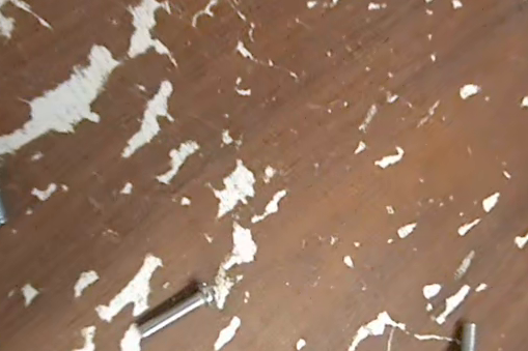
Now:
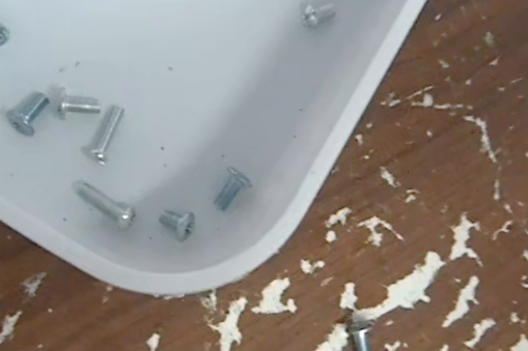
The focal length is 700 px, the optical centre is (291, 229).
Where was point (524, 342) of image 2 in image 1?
[241, 170]
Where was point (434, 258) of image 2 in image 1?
[103, 55]
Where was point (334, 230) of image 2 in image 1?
out of view
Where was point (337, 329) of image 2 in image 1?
out of view
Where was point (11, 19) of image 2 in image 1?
out of view
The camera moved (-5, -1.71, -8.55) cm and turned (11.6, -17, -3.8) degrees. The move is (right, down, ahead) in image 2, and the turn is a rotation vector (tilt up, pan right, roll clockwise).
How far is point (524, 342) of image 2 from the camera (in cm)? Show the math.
Match in image 1: (241, 170)
Lens distortion: small, but non-square pixels can throw off triangulation
Depth ≈ 29.1 cm
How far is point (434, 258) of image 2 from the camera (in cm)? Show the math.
Match in image 1: (103, 55)
Lens distortion: small, but non-square pixels can throw off triangulation
Depth ≈ 29.1 cm
